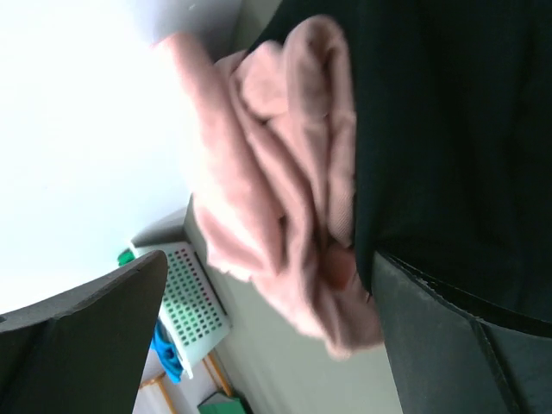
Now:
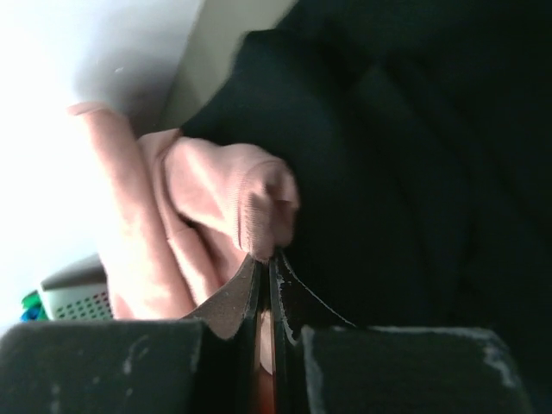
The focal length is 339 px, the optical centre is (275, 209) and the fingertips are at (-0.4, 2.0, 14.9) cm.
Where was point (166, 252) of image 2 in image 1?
[245, 149]
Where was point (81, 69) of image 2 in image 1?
[160, 10]
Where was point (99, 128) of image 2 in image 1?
[179, 49]
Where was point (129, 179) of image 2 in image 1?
[209, 90]
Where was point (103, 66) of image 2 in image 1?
[179, 5]
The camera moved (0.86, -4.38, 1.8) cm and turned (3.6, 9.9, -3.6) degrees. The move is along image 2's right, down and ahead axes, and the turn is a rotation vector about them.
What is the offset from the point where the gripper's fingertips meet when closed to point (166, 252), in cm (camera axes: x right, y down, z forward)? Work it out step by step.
Match in image 1: (245, 149)
Lens distortion: small
Without the rotation = (245, 149) rotated by (-3.6, -9.9, 3.6) degrees = (188, 166)
Disparity in y = 166 - 252 = -86 px
Pixels from centre = 166 - 209 = -43 px
Depth = (focal length · move down - pixels from centre · move ahead) / disparity = (339 · (-4.38) - (-43) · 1.8) / (-86) = (-1484.82 - (-77.4)) / (-86) = -1407.42 / (-86) = 16.4 cm
Right of the camera = (x - centre x) · depth / focal length = (166 - 275) · 16.4 / 339 = -5.3 cm
Down from the camera = (y - centre y) · depth / focal length = (252 - 209) · 16.4 / 339 = 2.1 cm
From the fingertips = (right, down, depth) - fingertips = (-5.3, 2.1, 16.4) - (-0.4, 2.0, 14.9) = (-4.9, 0.1, 1.5) cm
Is that point where the fingertips would close? maybe
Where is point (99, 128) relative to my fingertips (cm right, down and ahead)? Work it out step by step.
Match in image 1: (179, 49)
Lens distortion: small
Without the rotation = (179, 49) rotated by (-3.6, -9.9, 3.6) degrees = (126, 57)
Disparity in y = 57 - 128 = -71 px
Pixels from centre = 57 - 209 = -152 px
Depth = (focal length · move down - pixels from centre · move ahead) / disparity = (339 · (-4.38) - (-152) · 1.8) / (-71) = (-1484.82 - (-273.6)) / (-71) = -1211.22 / (-71) = 17.1 cm
Right of the camera = (x - centre x) · depth / focal length = (99 - 275) · 17.1 / 339 = -8.9 cm
Down from the camera = (y - centre y) · depth / focal length = (128 - 209) · 17.1 / 339 = -4.1 cm
From the fingertips = (right, down, depth) - fingertips = (-8.9, -4.1, 17.1) - (-0.4, 2.0, 14.9) = (-8.5, -6.1, 2.2) cm
Is that point where the fingertips would close? no
